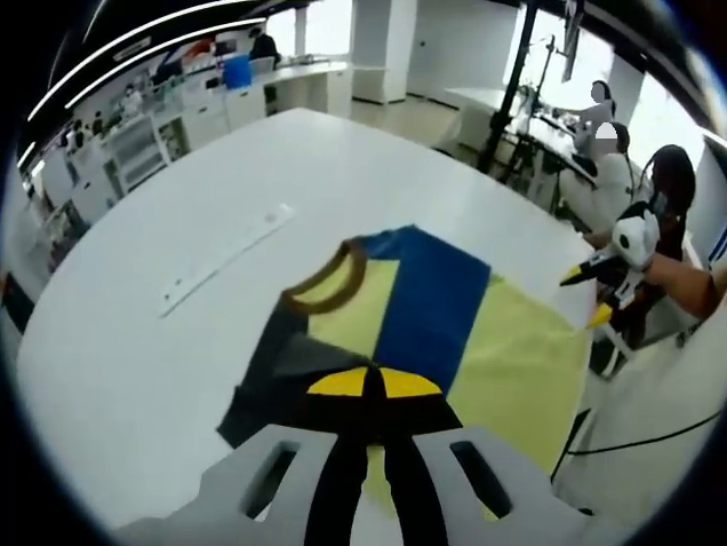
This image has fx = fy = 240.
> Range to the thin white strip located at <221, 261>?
34.2 centimetres
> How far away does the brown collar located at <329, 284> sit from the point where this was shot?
32.4 centimetres
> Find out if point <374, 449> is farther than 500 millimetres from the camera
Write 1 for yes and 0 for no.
0
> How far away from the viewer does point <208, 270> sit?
33.1 centimetres
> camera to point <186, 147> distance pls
147.0 centimetres
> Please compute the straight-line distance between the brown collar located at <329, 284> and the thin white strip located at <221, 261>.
18.8 centimetres
